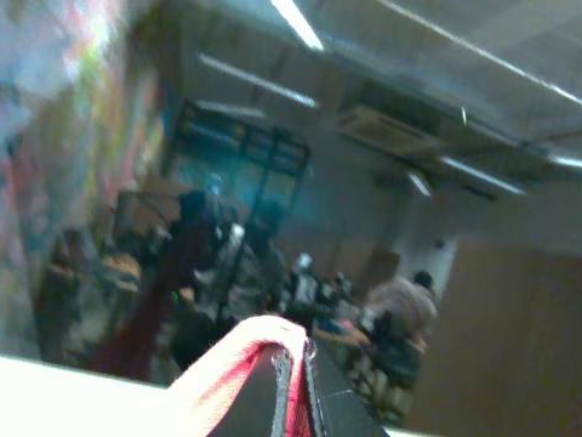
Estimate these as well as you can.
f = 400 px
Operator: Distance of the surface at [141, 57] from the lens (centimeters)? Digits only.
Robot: 208.7
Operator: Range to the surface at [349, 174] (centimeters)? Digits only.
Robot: 298.2
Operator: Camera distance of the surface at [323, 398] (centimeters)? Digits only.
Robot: 6.5
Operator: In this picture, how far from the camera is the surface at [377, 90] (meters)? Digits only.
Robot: 2.627
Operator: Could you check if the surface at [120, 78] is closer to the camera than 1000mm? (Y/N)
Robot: N
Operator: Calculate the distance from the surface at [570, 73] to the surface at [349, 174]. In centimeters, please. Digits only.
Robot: 146.6
